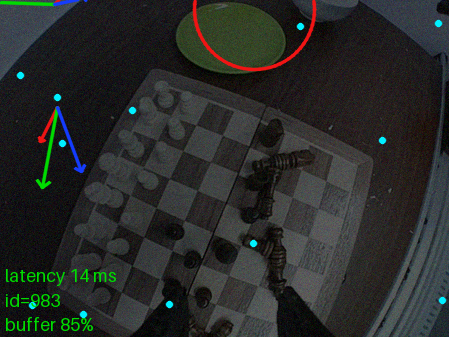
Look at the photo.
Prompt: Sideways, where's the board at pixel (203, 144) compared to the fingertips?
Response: Left 3 cm

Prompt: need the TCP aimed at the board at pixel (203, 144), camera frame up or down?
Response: Up

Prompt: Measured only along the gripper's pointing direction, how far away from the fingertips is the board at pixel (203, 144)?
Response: 16 cm

